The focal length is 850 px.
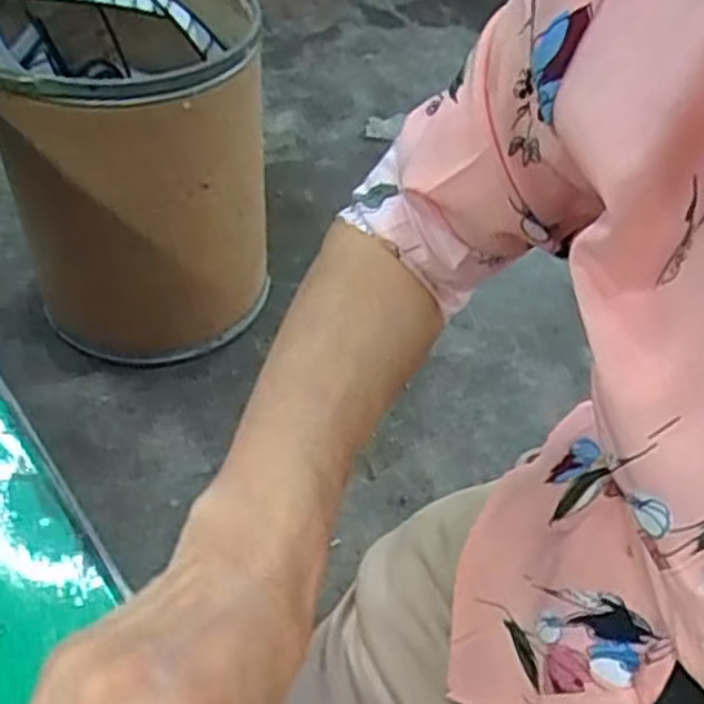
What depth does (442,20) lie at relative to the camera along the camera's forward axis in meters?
2.405

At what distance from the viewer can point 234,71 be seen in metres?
1.120

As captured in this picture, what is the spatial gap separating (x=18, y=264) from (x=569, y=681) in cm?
134.8

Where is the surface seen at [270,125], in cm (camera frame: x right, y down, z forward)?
(-17.4, -48.6, 183.6)

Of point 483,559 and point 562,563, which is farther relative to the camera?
point 483,559

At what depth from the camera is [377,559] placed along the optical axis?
0.519 m

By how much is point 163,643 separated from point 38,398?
1.160m

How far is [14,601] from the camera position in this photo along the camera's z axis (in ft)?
1.212

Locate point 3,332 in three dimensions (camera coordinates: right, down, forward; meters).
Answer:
(-0.576, -0.032, 1.421)

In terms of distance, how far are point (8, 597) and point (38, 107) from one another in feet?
2.599

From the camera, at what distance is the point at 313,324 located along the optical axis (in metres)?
0.342

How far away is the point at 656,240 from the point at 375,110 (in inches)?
73.92

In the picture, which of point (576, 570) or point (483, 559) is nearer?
point (576, 570)

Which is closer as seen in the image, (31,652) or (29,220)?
(31,652)

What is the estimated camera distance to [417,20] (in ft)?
7.916

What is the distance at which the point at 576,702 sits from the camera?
0.374 m

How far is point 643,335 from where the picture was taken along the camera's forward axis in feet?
0.764

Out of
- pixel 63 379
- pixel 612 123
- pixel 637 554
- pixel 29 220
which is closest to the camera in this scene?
pixel 612 123

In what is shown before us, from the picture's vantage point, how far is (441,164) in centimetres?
32.2

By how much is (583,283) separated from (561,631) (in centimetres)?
20.7

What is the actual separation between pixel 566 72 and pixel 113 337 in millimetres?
1219

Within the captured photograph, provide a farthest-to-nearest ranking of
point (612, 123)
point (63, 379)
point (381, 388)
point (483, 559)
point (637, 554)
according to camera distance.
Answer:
point (63, 379) > point (483, 559) > point (637, 554) > point (381, 388) > point (612, 123)

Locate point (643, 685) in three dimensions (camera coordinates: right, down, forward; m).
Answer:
(0.124, 0.141, 0.353)
